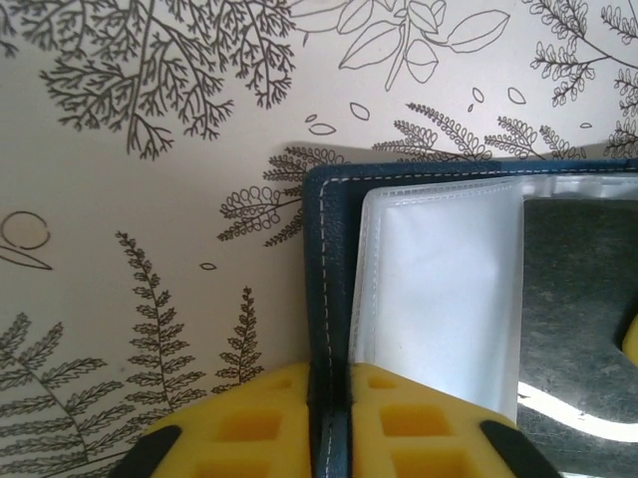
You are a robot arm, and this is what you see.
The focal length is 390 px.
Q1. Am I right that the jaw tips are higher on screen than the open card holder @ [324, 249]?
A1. no

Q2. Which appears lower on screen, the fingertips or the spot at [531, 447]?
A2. the spot at [531, 447]

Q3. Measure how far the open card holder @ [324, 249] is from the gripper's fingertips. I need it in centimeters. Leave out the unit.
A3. 3.3

